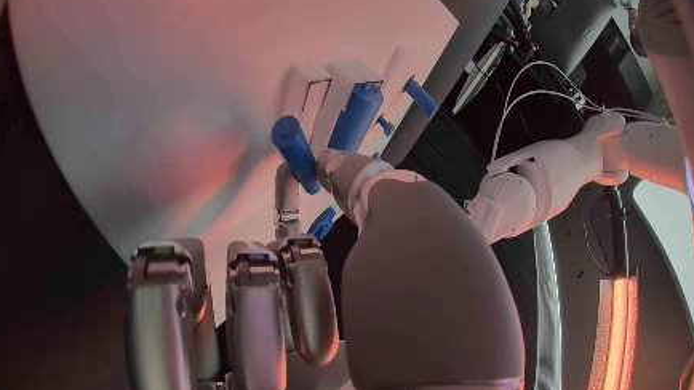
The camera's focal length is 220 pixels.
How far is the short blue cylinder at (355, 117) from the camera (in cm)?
14.9
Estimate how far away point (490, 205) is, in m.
0.29
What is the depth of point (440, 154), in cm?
168.7
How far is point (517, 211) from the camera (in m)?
0.27
